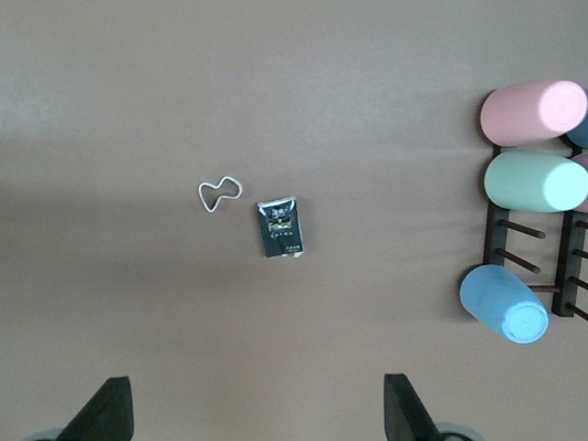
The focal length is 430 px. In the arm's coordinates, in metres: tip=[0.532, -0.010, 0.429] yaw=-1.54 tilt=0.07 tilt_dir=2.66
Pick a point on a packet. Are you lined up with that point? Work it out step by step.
Packet: at (284, 229)
Going straight down, the gripper lands at: (285, 219)
Gap right in the image ≈ -0.001 m
Gap up in the image ≈ -0.014 m
Image right, in the arm's axes = (cos(yaw), sin(yaw)) = (cos(-1.54), sin(-1.54)) = (0.031, -1.000)
Image up, in the arm's axes = (-sin(yaw), cos(yaw)) = (1.000, 0.031)
Move = gap right × image right + gap up × image up = -0.001 × (0.031, -1.000) + (-0.014) × (1.000, 0.031) = (-0.014, 0.001) m
Target = tip + move = (0.532, -0.010) + (-0.014, 0.001) = (0.518, -0.009) m
Length of the move = √((-0.014)² + 0.001²) = 0.014 m
Lined up (within 0.02 m)? 0.014 < 0.02, so yes
